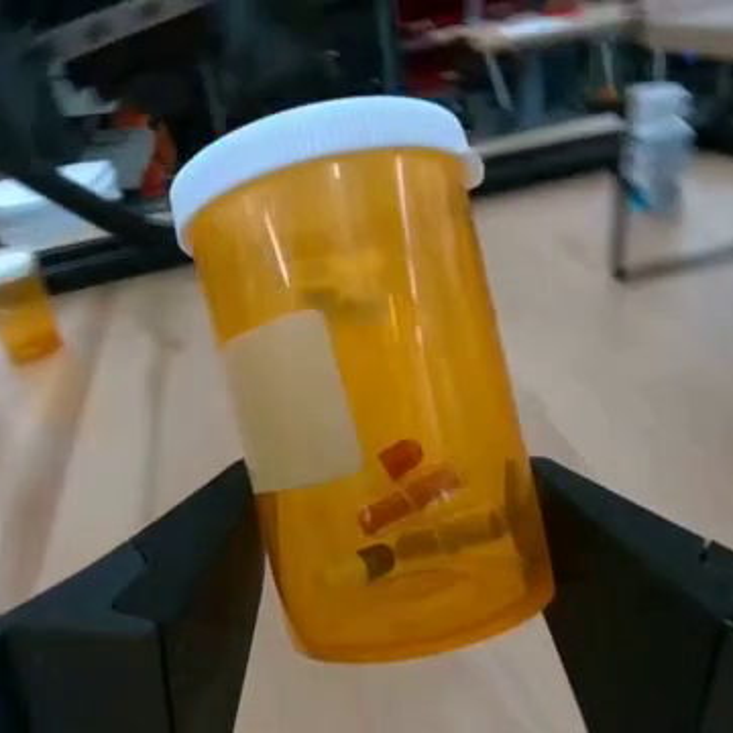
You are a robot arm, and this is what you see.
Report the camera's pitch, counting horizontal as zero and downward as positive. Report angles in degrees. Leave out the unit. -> 31
